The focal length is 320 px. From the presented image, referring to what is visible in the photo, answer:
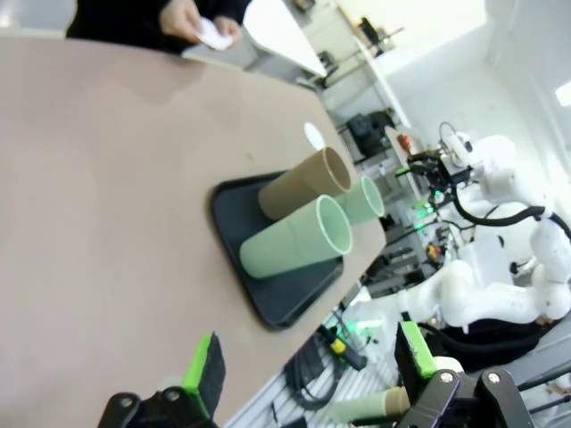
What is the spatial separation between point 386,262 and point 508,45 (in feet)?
9.722

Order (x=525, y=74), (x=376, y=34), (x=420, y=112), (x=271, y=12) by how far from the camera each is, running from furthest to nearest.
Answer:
(x=420, y=112)
(x=376, y=34)
(x=525, y=74)
(x=271, y=12)

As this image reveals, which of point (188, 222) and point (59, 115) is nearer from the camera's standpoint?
point (59, 115)

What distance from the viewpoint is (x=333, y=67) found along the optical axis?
3.753m

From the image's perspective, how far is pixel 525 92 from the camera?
3076mm

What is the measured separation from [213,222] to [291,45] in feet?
3.159

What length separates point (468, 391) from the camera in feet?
0.285

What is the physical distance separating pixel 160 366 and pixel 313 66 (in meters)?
1.259

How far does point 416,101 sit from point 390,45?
0.989 meters

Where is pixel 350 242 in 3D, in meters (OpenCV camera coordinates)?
(0.093, 0.035, 0.461)

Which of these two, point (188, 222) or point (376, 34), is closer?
point (188, 222)

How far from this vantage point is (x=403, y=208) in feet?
7.637

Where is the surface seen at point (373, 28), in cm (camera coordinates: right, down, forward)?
(116.3, -252.1, 370.4)

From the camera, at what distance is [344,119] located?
3902mm

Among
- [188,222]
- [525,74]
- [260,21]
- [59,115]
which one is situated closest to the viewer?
[59,115]

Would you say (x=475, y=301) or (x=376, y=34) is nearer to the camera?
(x=475, y=301)

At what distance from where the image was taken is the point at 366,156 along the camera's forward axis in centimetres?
340.5

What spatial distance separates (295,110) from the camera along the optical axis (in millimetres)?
910

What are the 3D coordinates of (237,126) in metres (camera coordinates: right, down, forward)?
(-0.098, -0.190, 0.644)

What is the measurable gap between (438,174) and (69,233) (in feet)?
2.466

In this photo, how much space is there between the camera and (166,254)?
1.316 feet

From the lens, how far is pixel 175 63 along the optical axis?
552mm

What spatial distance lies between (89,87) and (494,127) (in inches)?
187.08
